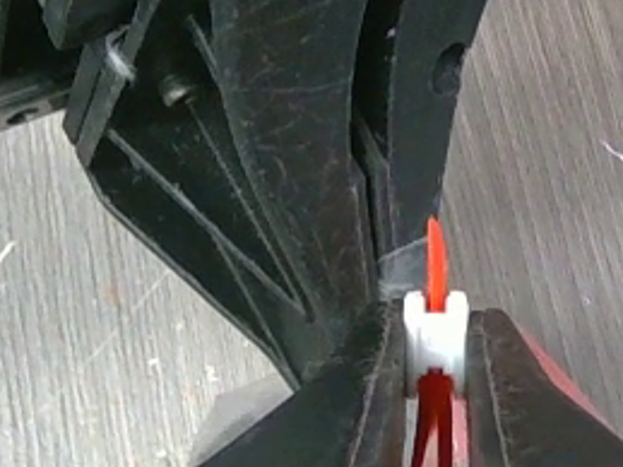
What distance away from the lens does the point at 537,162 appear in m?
0.38

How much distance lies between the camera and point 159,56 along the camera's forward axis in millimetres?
142

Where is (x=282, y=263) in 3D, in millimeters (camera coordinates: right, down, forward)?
(-4, 5, 164)

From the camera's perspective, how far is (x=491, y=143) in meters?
0.38

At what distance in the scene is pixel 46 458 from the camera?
37.0cm

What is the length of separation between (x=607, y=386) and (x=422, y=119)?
0.24 meters

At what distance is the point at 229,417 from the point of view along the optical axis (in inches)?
14.43

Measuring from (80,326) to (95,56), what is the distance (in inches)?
9.57

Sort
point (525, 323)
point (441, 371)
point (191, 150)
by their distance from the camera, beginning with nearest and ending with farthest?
1. point (441, 371)
2. point (191, 150)
3. point (525, 323)

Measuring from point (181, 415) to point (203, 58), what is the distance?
24.3cm

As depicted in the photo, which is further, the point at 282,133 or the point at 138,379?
the point at 138,379

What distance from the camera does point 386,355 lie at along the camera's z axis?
0.12 meters

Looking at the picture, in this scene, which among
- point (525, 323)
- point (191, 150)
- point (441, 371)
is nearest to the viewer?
point (441, 371)

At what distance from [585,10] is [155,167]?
10.90 inches

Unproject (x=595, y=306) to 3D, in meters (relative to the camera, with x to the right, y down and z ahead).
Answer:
(0.112, 0.029, 0.363)

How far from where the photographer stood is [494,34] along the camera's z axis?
15.42 inches

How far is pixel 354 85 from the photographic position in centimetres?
14.3

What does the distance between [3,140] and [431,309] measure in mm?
303

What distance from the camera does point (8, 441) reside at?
372 mm

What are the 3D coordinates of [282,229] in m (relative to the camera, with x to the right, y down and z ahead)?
(-0.004, -0.001, 0.146)

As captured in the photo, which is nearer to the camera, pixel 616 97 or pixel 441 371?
pixel 441 371

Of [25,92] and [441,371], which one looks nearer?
[441,371]

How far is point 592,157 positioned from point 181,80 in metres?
0.26
